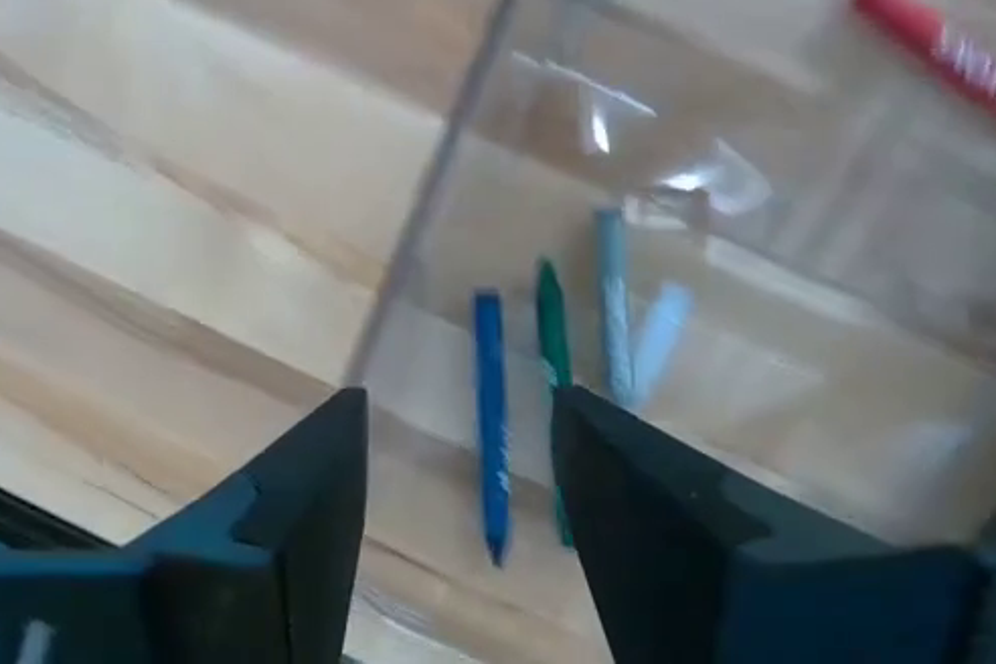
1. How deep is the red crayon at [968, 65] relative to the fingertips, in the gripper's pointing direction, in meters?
0.077 m
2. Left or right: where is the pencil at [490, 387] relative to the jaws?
Right
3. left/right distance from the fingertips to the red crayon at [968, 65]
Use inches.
Right by 5.1 in
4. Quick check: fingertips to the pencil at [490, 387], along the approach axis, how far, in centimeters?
8.2 cm
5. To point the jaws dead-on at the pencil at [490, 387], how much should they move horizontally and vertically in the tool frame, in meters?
Right by 0.015 m, then down by 0.038 m
